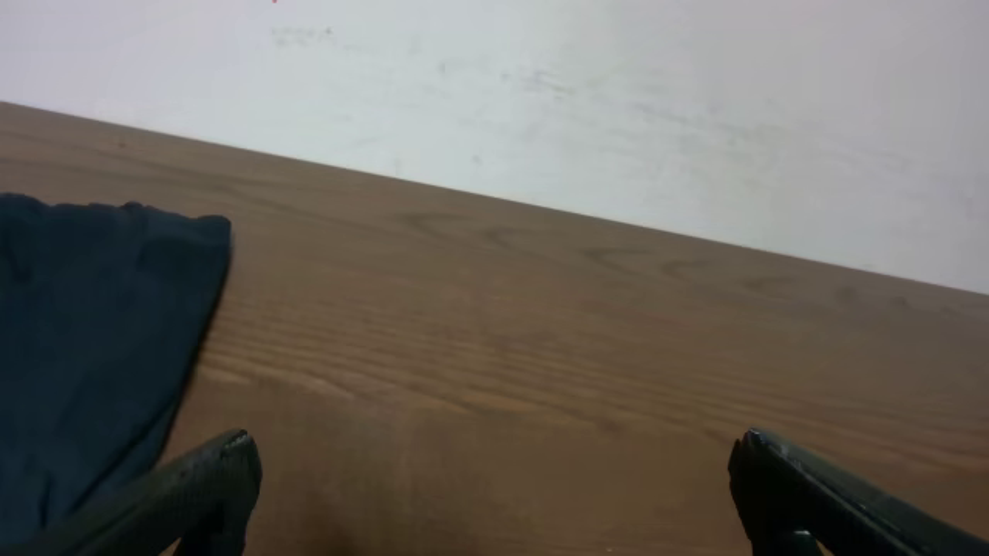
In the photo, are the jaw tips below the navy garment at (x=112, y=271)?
yes

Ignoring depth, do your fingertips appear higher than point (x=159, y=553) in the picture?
yes

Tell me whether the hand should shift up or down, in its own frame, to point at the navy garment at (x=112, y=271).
down

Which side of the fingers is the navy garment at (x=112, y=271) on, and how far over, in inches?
left: 10.3 inches

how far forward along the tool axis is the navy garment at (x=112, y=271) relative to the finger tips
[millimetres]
234 millimetres

